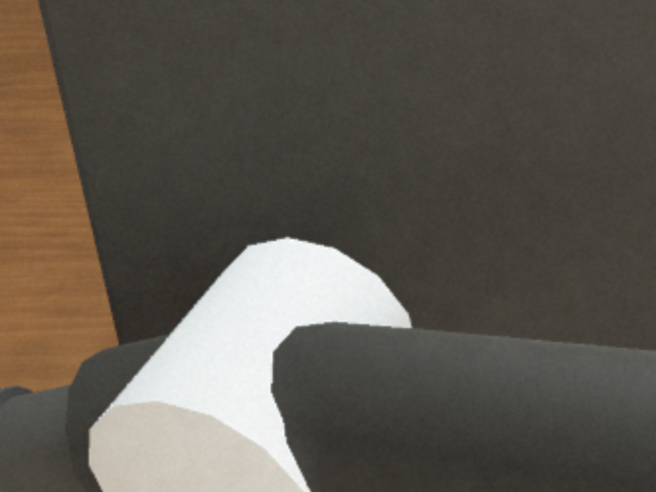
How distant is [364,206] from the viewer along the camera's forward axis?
21.49 inches

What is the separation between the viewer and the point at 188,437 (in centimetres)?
41.6

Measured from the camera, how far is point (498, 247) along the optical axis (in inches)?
22.23

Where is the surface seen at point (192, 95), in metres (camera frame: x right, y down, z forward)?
(-0.059, -0.067, 0.507)

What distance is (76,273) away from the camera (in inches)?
42.91

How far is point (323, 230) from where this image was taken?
0.55 meters

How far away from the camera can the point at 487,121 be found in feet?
1.71

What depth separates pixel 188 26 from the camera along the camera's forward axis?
19.18 inches

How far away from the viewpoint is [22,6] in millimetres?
1587

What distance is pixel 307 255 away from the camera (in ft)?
1.56
